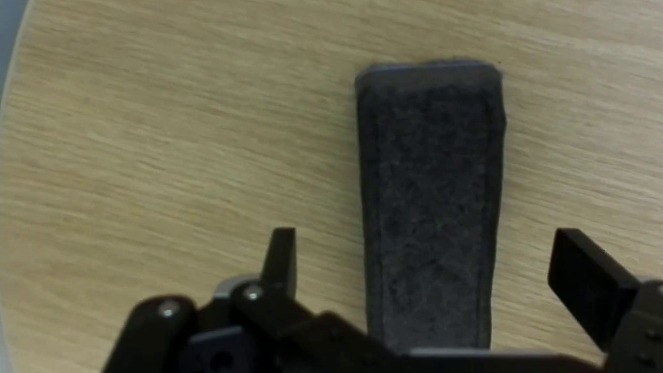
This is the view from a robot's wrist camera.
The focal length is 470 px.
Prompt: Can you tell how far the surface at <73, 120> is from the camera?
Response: 200 millimetres

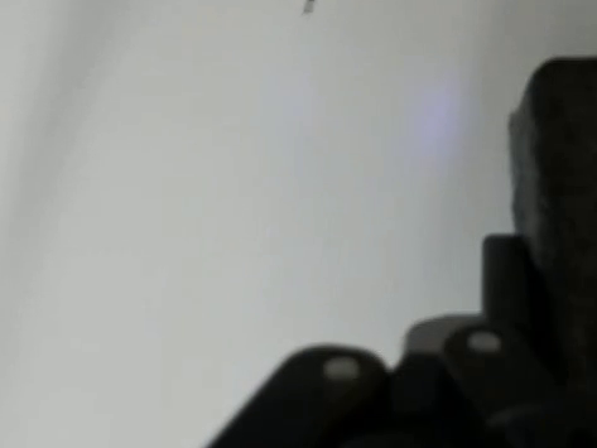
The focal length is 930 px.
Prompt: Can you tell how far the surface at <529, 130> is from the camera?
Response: 153 millimetres

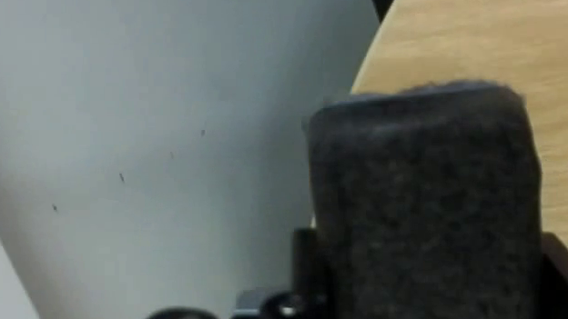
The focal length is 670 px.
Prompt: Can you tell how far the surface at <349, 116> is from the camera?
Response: 150 millimetres

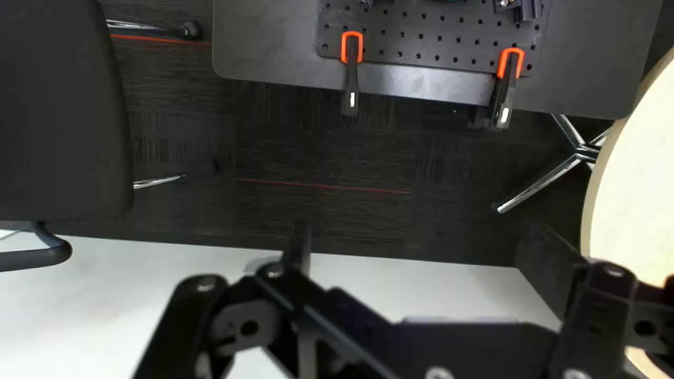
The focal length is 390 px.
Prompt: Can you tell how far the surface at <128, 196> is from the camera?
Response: 761 millimetres

